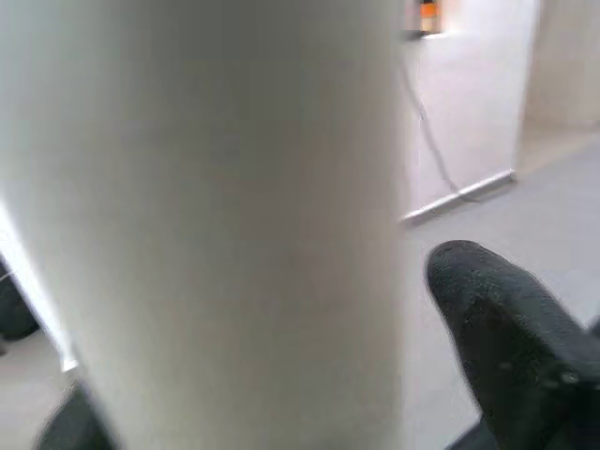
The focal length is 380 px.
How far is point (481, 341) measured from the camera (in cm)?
7.0

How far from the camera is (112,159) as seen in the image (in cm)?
5.0

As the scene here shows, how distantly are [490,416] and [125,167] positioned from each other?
2.88 inches

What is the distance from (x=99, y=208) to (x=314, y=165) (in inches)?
1.18

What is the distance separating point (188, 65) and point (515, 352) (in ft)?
0.218

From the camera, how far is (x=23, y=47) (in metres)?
0.065

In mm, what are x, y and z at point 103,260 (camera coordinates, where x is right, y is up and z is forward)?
(-28, -6, 54)

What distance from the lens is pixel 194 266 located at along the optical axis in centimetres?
5.1

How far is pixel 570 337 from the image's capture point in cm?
5.8

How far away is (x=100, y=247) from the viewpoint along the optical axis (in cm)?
5.3

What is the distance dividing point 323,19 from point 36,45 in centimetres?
5.0

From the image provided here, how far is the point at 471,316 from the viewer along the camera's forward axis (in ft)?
0.240

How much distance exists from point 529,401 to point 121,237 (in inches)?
2.66

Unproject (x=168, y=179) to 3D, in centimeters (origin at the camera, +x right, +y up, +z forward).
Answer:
(-1.7, 0.5, 4.9)

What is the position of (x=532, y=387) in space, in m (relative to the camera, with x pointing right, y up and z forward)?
(0.037, -0.027, 0.061)

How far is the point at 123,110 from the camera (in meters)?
0.048

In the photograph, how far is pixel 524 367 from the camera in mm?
62
